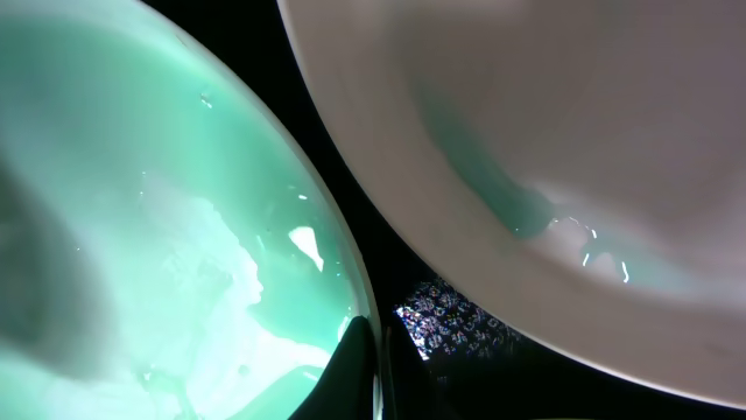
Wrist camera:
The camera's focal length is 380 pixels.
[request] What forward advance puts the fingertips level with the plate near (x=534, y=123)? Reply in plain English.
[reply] 1.5 centimeters ahead.
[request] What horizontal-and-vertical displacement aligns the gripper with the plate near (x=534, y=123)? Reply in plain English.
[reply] That's 3.8 centimeters to the right and 5.3 centimeters up.
